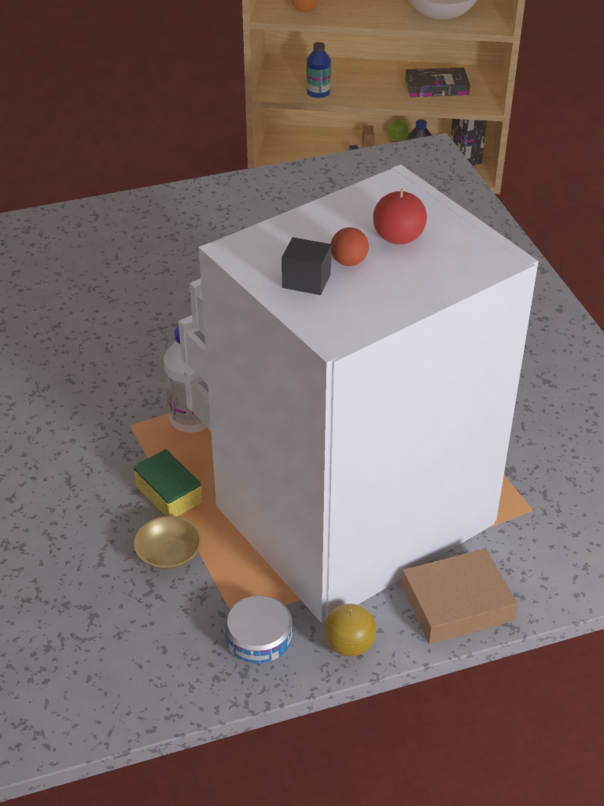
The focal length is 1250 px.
What's the span of the sponge at <167, 484> along its longest direction (metres)? Number only.
Answer:
0.1
0.03 meters wide hole, the block at <306, 266> pass or not
Answer yes or no.
Answer:
no
check: width of the sponge at <167, 484> < 0.1 meters? Answer yes or no.
Answer:
yes
